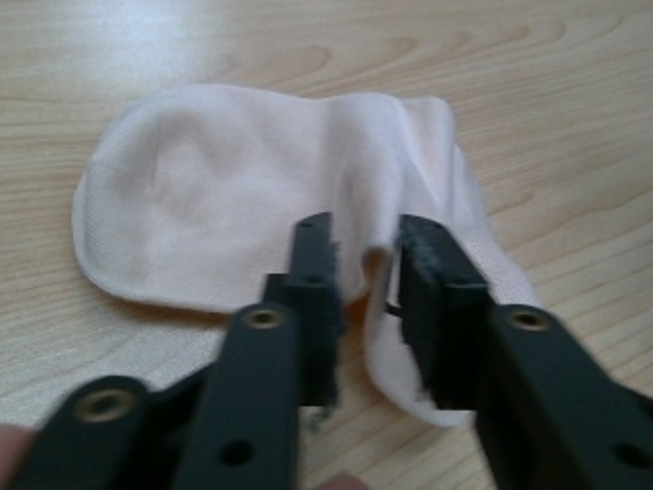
The surface at (x=417, y=311) to the surface at (x=651, y=43), how far?
1) 1.115 m 2) 0.319 m 3) 0.596 m
Answer: 2
Between the surface at (x=103, y=211) and the surface at (x=39, y=54), what's the distance?
1) 0.053 m 2) 0.033 m 3) 0.087 m 4) 0.020 m
Answer: 3
The surface at (x=39, y=54) or the surface at (x=103, y=211), which one's closer?
1) the surface at (x=39, y=54) 2) the surface at (x=103, y=211)
Answer: 2
